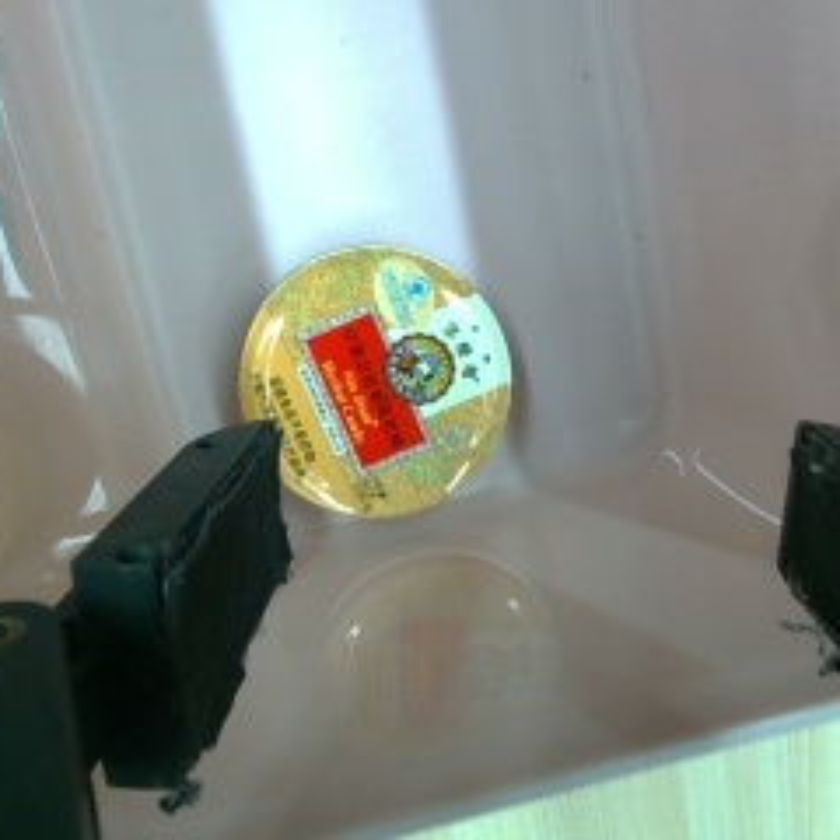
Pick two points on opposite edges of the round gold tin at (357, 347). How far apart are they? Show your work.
Real size ≈ 6.7 cm
Endpoints: (309, 267), (447, 494)
Size in the image = sqrt((447 - 309)^2 + (494 - 267)^2) = 266 px
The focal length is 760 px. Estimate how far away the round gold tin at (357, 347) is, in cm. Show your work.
Depth = focal length * real size / size in the image = 760 * 6.7 / 266 = 19.1 cm
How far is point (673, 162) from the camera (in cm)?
19.8
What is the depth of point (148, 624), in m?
0.067
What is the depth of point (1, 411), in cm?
19.9
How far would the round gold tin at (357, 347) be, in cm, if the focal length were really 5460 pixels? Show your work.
Depth = focal length * real size / size in the image = 5460 * 6.7 / 266 = 137.5 cm
